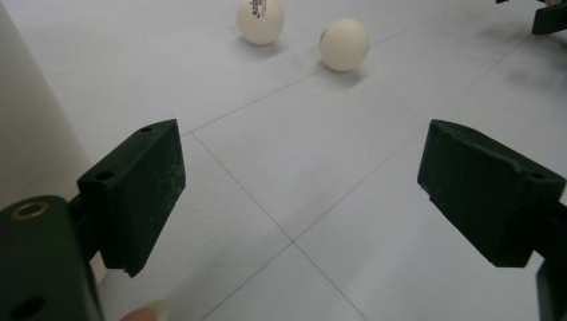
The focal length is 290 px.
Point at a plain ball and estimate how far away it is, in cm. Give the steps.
Position in the image: (344, 44)
Opposite edges: (345, 19), (345, 71)
Size in pixels = 71 - 19 = 52 px
Physical size ≈ 3.9 cm
Distance = focal length × physical size / size in pixels = 290 × 3.9 / 52 = 21.8 cm
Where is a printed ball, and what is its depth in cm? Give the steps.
Position in the image: (260, 20)
Opposite edges: (237, 22), (284, 22)
Size in pixels = 284 - 237 = 47 px
Physical size ≈ 3.8 cm
Distance = focal length × physical size / size in pixels = 290 × 3.8 / 47 = 23.4 cm
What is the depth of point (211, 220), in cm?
14.5
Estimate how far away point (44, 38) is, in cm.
22.1
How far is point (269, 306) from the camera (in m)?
0.124
